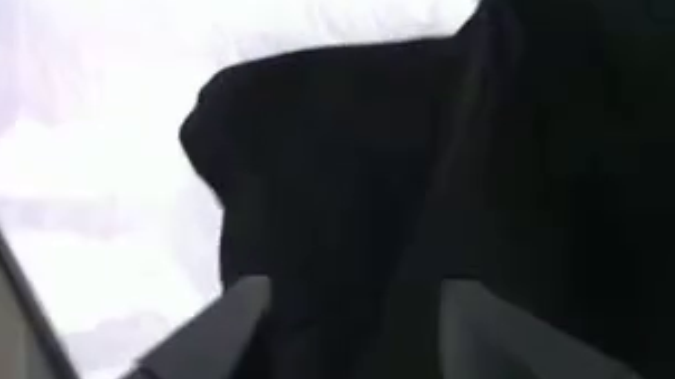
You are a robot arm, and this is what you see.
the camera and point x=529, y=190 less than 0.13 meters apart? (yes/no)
no
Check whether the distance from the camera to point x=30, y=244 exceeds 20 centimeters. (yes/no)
yes
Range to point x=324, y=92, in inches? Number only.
10.7
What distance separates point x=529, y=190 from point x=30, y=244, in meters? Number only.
0.282
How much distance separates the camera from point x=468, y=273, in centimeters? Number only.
24.9
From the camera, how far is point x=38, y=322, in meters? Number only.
0.391
